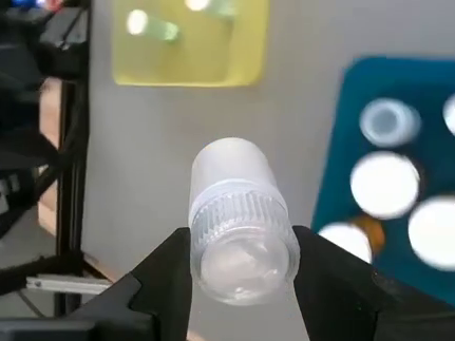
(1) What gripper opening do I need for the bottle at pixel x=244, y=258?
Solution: 2.8 cm
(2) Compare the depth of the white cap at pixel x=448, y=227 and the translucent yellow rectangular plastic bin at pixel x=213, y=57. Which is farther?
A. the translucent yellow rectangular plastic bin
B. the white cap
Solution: A. the translucent yellow rectangular plastic bin
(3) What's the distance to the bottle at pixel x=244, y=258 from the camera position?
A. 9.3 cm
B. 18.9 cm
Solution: A. 9.3 cm
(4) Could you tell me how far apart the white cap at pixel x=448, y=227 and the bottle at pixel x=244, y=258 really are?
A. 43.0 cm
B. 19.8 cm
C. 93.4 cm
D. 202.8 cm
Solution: B. 19.8 cm
